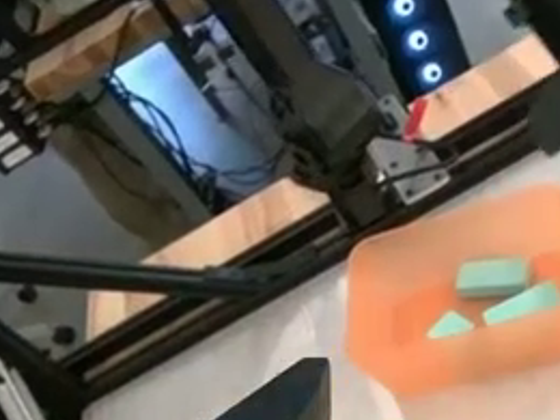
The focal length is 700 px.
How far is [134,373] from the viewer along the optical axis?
0.746 meters

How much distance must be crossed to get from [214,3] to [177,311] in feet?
1.112

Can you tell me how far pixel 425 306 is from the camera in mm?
589

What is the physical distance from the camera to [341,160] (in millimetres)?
620

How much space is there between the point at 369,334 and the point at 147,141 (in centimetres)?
134.8

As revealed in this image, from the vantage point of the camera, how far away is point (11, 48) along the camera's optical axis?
5.881ft

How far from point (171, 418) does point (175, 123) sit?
1.343 meters

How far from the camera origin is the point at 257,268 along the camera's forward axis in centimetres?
71.8

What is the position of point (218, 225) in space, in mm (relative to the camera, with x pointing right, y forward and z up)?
(-69, 863, -19)

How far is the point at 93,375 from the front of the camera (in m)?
0.767

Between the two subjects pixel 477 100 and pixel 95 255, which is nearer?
pixel 477 100

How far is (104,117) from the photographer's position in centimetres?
178.0

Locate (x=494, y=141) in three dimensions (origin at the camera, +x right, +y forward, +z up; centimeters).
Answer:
(21.4, 68.4, 7.0)

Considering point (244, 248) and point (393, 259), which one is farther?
point (244, 248)

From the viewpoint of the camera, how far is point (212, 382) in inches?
26.69

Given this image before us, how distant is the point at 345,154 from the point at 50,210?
2.580 metres

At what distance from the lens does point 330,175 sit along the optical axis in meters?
0.638

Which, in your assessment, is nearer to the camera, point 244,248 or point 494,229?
point 494,229

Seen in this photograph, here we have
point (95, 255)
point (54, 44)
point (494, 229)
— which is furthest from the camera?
point (95, 255)

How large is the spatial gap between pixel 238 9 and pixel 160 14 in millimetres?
1100

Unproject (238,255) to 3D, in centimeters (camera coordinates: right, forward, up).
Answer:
(-4.1, 76.4, -4.9)

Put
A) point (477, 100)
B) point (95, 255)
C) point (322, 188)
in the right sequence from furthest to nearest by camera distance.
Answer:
point (95, 255), point (477, 100), point (322, 188)

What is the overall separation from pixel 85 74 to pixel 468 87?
1103 mm
